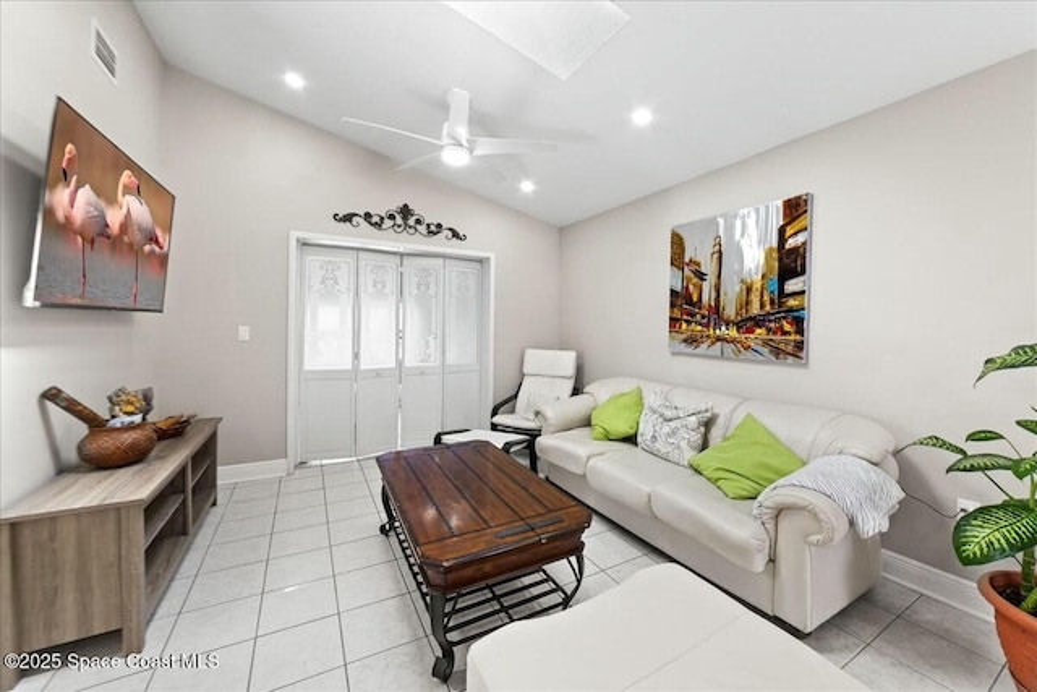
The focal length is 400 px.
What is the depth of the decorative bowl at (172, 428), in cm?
239.2
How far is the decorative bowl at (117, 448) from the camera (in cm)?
186.4
